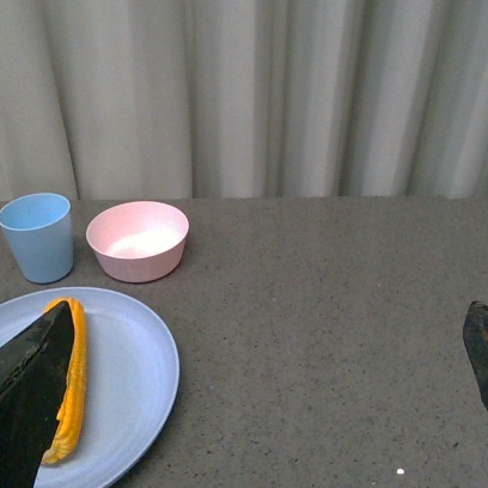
[request] How should the TCP move, along its own three axes, to reach the plate near <132, 385>? Round it.
[reply] left by 8 centimeters; down by 27 centimeters; forward by 20 centimeters
[request] Give the vertical distance between the gripper's pointing direction and the corn near <71, 410> in the hand-mounted camera view. Round it.
[reply] down by 24 centimeters
[request] How far away along the pointing direction is the corn near <71, 410> from the gripper fingertips? Round it.
[reply] about 16 centimeters
[request] Compute the lateral displacement of the corn near <71, 410> from the center of the fingertips. Round it.
[reply] left by 12 centimeters
